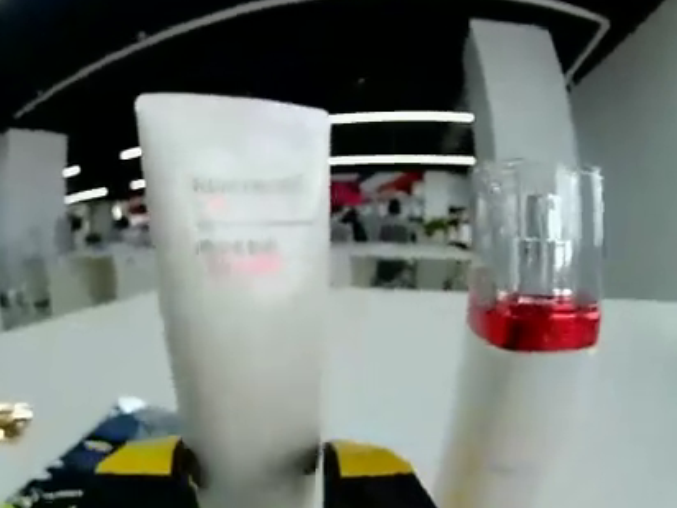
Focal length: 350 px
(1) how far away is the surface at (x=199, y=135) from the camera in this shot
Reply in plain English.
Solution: The camera is 2.9 in from the surface at (x=199, y=135).
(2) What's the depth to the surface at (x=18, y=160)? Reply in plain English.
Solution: Looks like 108.1 in.
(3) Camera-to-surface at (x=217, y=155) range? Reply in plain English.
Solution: Roughly 3.0 in from the viewpoint.
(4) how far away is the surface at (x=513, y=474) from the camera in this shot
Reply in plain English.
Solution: I'd estimate 3.0 in.
